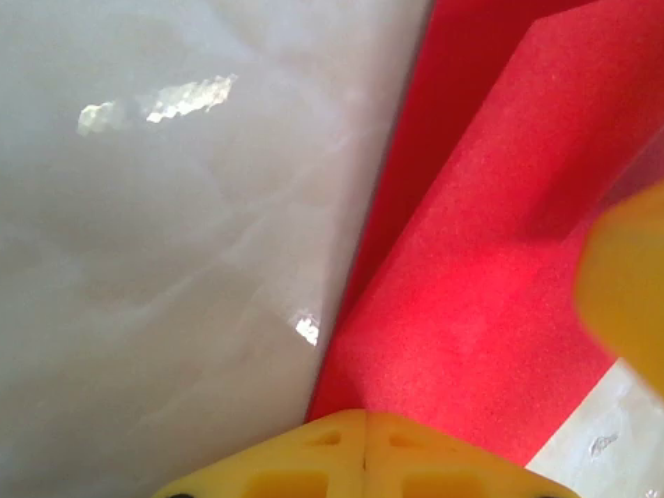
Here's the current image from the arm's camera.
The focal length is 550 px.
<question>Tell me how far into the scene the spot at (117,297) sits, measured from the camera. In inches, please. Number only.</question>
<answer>2.6</answer>
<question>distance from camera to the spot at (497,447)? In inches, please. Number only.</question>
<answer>4.7</answer>
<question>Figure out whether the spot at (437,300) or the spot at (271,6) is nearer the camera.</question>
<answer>spot at (271,6)</answer>
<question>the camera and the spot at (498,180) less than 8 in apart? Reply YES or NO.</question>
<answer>YES.</answer>
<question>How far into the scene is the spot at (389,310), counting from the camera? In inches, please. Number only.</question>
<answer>3.5</answer>
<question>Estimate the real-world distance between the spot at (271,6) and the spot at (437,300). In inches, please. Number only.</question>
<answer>2.1</answer>
